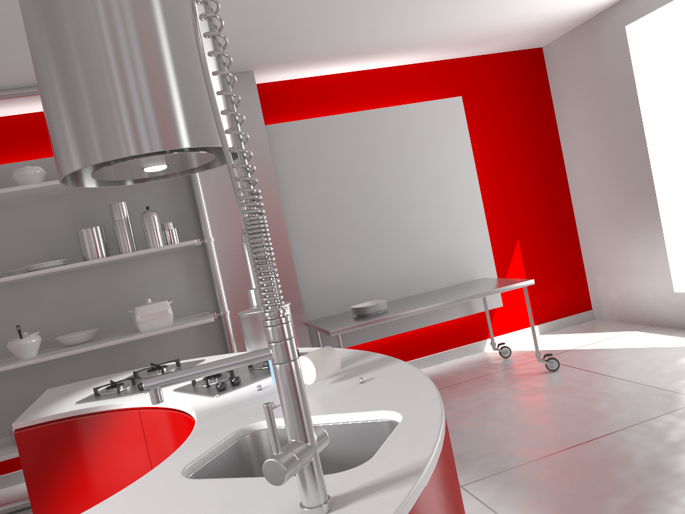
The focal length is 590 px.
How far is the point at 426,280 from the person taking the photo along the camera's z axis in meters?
4.84

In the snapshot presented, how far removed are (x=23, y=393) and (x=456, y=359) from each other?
337cm

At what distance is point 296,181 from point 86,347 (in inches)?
75.0

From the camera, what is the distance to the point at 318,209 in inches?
181

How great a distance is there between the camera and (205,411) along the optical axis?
1.63m

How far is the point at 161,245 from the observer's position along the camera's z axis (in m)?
3.79

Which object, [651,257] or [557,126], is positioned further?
[557,126]

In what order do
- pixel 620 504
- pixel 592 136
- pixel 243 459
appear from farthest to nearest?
pixel 592 136 > pixel 620 504 > pixel 243 459

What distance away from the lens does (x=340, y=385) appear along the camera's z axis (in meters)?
1.61

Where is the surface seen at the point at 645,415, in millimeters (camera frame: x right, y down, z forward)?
(1623, 846, 3174)

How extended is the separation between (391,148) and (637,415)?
262 centimetres

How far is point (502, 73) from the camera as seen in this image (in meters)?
5.41

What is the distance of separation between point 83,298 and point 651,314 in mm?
4448

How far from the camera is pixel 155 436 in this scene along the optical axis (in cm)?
192

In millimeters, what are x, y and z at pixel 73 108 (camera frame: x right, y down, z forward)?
(-841, -466, 1858)

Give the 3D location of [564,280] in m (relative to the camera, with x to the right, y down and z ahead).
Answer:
(2.08, 0.22, 5.55)

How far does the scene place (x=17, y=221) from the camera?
4.01m

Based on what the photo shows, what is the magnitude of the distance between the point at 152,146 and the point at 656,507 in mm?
2277

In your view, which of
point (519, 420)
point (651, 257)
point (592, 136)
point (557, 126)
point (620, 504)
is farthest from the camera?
point (557, 126)

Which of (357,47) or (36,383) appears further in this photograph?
(357,47)

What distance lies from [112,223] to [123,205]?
1.56 feet

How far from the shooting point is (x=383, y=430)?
132 centimetres

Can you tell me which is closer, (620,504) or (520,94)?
(620,504)
